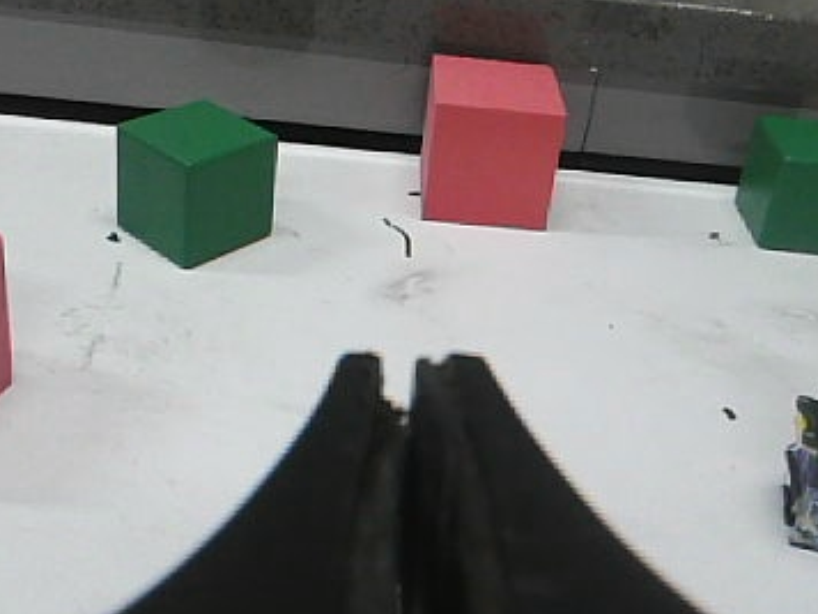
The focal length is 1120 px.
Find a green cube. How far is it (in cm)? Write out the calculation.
Location: (196, 166)
Edge pixels: (197, 102), (197, 263)
Size in pixels = 263 − 102 = 161 px
Actual size ≈ 7.0 cm
Depth = focal length × actual size ÷ size in pixels = 1120 × 7.0 ÷ 161 = 48.7 cm
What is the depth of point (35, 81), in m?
0.57
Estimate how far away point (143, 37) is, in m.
0.56
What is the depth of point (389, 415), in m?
0.12
